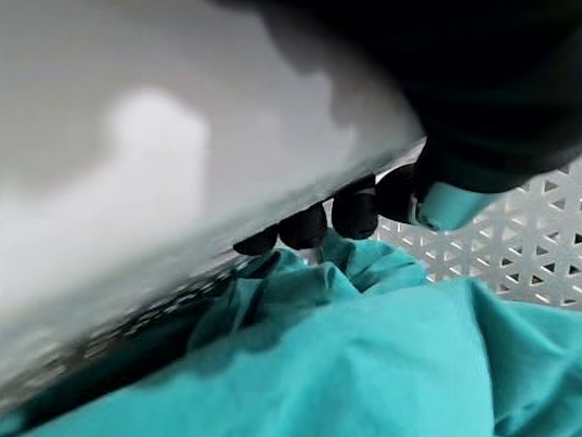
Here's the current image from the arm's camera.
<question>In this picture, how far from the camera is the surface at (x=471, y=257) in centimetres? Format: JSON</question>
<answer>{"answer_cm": 19.5}</answer>
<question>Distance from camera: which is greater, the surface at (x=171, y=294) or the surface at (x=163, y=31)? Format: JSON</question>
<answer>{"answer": "surface at (x=171, y=294)"}</answer>
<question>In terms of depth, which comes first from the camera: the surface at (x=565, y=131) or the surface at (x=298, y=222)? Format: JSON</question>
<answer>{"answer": "surface at (x=565, y=131)"}</answer>
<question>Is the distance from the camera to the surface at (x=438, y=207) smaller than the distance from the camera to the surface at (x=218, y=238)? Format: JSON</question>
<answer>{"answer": false}</answer>
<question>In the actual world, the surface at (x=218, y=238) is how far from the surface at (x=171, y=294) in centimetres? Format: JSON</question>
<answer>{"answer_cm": 6.9}</answer>
